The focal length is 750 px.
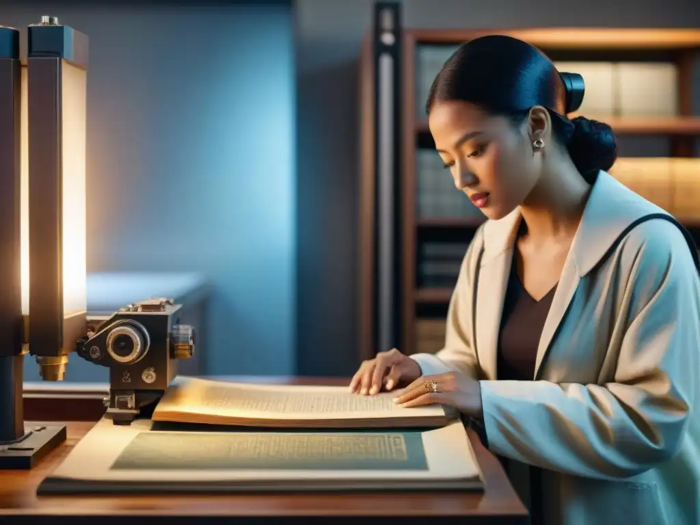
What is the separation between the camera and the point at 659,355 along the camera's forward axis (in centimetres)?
94

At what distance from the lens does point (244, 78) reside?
3244 mm

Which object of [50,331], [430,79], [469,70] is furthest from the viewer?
[430,79]

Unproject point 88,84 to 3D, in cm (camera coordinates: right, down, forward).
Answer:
(-111, -76, 317)

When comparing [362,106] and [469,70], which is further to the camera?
[362,106]

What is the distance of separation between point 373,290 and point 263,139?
93 cm

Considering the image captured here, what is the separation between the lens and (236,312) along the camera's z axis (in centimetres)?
336

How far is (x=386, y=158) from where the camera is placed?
273 centimetres

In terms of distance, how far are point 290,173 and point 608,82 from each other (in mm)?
1345

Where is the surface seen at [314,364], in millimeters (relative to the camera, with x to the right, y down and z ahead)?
(-158, 455, 3340)

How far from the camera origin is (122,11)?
316 centimetres

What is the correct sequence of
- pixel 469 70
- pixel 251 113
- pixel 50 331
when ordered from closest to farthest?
1. pixel 50 331
2. pixel 469 70
3. pixel 251 113

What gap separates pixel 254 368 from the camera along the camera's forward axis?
336 centimetres

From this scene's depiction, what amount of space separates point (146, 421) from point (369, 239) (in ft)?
6.30

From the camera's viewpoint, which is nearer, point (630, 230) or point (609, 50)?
point (630, 230)

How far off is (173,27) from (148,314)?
8.42ft

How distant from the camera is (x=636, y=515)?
102 centimetres

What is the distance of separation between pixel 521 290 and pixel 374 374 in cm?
32

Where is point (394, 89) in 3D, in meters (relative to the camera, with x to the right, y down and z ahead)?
(0.16, -0.63, 2.73)

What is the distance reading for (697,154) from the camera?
3072mm

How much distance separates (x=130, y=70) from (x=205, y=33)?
1.17ft

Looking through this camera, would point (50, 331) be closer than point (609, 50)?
Yes

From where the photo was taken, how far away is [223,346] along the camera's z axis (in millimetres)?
3377
